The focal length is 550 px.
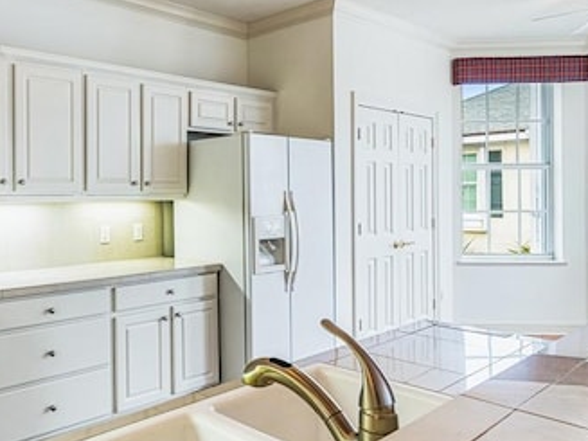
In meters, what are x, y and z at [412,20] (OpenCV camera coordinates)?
(0.92, -1.62, 4.68)

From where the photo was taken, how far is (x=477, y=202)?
18.7 feet

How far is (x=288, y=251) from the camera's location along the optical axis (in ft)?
11.8

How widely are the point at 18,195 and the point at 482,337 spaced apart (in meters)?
2.25

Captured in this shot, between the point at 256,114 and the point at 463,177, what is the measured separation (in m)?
2.36

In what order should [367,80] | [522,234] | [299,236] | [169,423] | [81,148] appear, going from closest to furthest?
1. [169,423]
2. [81,148]
3. [299,236]
4. [367,80]
5. [522,234]

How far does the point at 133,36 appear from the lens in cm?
365

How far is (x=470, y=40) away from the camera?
211 inches

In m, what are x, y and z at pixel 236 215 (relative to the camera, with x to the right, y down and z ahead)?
(-0.37, -0.04, 3.39)

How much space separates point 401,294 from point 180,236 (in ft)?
6.44

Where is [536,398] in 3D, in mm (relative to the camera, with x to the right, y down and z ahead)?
(366, 276, 976)

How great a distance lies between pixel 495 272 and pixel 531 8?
2326 millimetres

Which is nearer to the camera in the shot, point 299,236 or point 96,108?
point 96,108

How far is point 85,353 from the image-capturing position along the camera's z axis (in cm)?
278

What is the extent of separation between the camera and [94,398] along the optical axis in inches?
111

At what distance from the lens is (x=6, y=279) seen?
271cm

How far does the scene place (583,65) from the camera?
5.48 meters

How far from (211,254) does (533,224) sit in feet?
11.5

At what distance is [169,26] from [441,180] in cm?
278

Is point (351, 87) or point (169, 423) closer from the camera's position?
point (169, 423)

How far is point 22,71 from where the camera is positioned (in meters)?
2.72

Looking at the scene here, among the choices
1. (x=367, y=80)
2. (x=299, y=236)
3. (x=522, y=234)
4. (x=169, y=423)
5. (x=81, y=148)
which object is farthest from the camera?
(x=522, y=234)

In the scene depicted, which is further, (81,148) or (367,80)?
(367,80)
